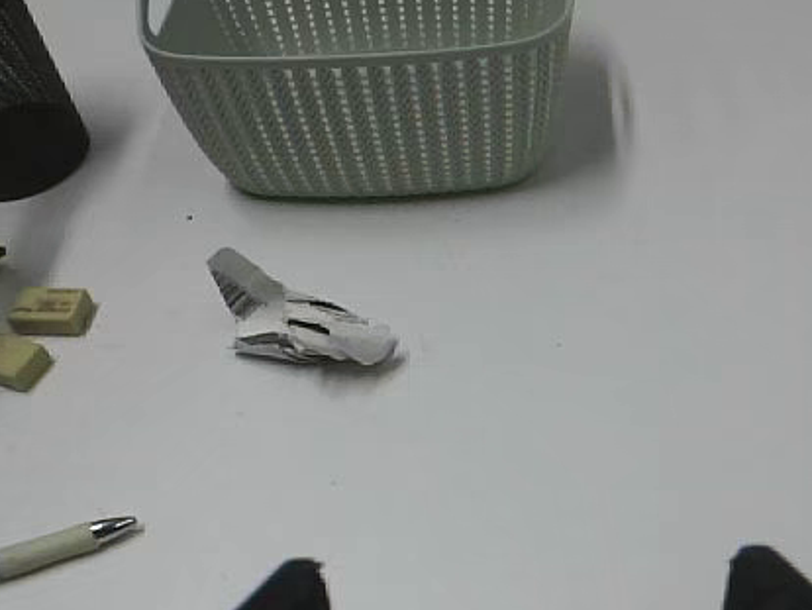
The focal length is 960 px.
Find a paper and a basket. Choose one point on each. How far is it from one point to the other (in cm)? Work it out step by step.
Paper: at (283, 322), depth ≈ 44.1 cm
Basket: at (308, 91), depth ≈ 44.7 cm
Difference in the image plane ≈ 10.8 cm
Depth difference = 44.7 - 44.1 = 0.6 cm
Distance = sqrt(difference in the image plane^2 + depth difference^2) = sqrt(10.8^2 + 0.6^2) = 10.8 cm
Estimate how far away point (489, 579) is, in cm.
37.5
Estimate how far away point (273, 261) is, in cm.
48.7
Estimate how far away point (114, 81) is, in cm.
58.7
